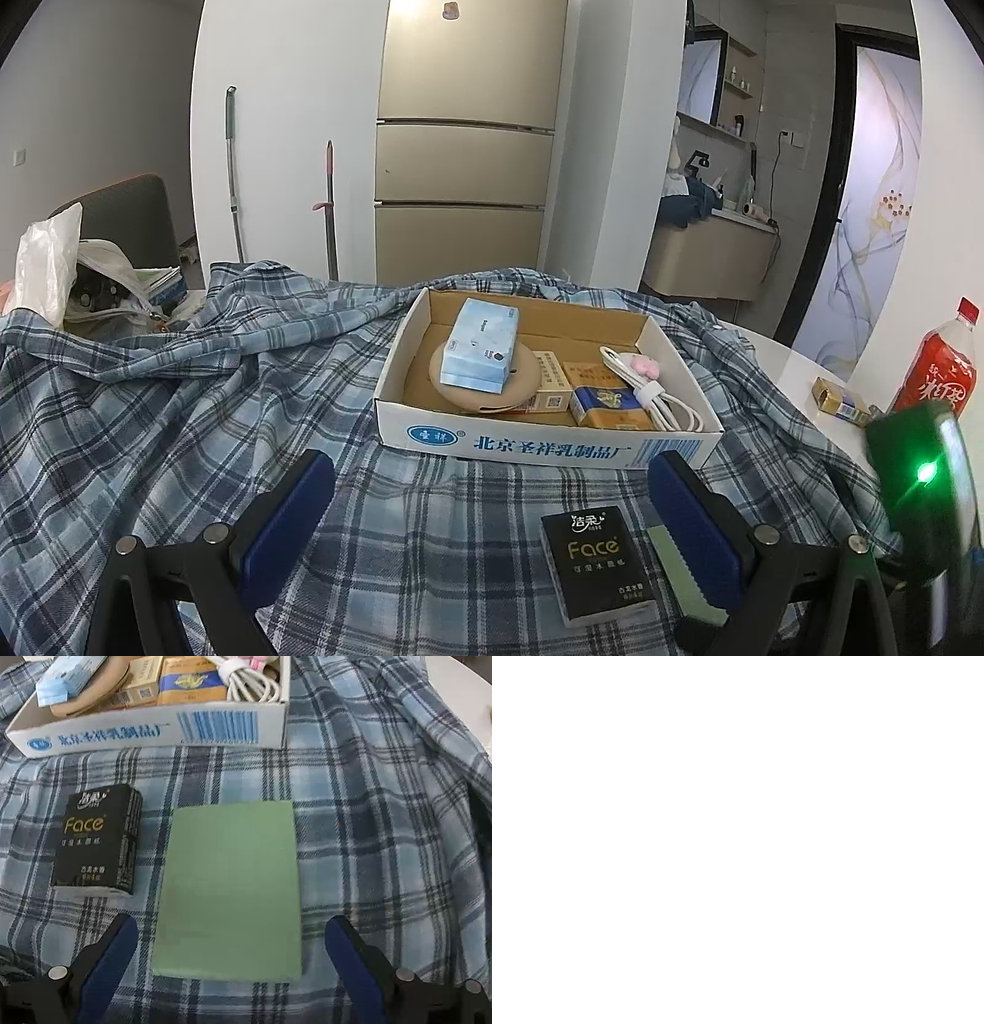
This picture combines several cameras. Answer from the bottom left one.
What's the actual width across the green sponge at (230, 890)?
I'd say 7.2 cm.
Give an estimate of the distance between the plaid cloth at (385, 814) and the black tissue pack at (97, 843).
Roughly 15.8 cm.
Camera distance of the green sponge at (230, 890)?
Close to 13.3 cm.
